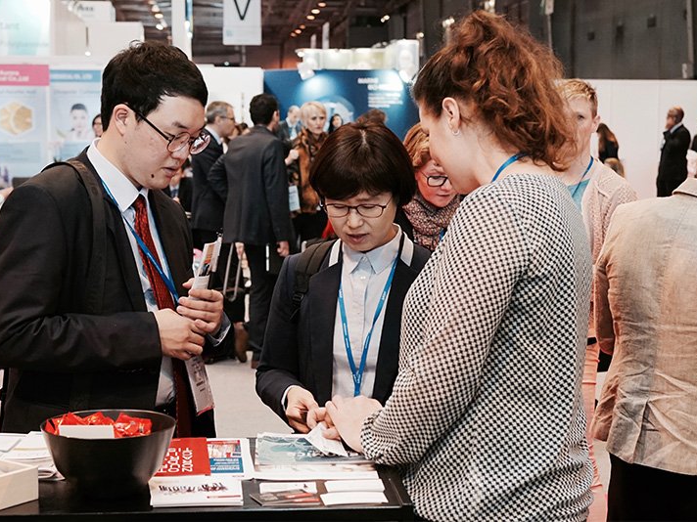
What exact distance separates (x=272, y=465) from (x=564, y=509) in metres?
0.48

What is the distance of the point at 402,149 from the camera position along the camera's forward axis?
7.17 feet

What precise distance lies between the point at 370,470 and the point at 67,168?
90cm

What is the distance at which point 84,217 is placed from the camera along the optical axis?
186 cm

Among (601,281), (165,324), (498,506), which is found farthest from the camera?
(601,281)

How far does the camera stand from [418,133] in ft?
9.79

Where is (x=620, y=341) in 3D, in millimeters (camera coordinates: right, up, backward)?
(691, -206, -2392)

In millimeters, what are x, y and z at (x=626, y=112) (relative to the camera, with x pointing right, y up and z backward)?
(3972, 2124, -13456)

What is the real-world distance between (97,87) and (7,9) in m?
1.35

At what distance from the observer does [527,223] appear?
138 centimetres

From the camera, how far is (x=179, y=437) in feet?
6.57

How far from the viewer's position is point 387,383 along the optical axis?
80.5 inches

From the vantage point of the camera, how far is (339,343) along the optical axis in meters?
2.09

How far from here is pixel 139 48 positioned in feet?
6.43

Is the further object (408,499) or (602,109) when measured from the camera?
(602,109)

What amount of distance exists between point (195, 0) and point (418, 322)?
2685cm

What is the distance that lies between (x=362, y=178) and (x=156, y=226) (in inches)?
18.9

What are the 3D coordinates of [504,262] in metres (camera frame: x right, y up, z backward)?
(0.23, 0.00, -1.37)

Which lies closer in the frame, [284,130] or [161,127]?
[161,127]

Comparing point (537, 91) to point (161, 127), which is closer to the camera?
point (537, 91)

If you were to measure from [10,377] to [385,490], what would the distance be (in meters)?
0.94

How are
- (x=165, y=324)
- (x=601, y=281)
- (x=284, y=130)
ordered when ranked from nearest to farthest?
1. (x=165, y=324)
2. (x=601, y=281)
3. (x=284, y=130)

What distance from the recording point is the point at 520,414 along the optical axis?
1.43m
